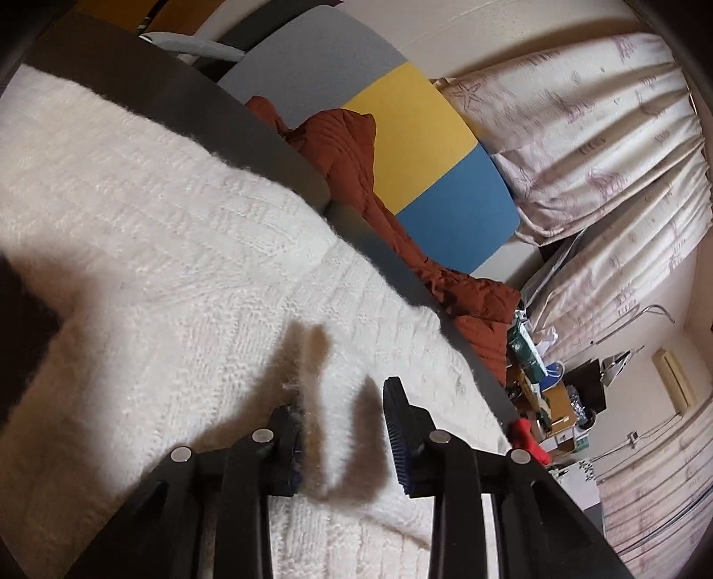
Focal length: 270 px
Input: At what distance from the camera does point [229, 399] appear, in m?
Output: 0.085 m
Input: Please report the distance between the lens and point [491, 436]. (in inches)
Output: 10.7 in
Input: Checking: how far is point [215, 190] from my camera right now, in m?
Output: 0.121 m
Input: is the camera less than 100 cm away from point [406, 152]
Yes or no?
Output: yes
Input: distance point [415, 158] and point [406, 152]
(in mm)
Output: 37 mm
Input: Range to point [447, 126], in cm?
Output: 70.9 cm
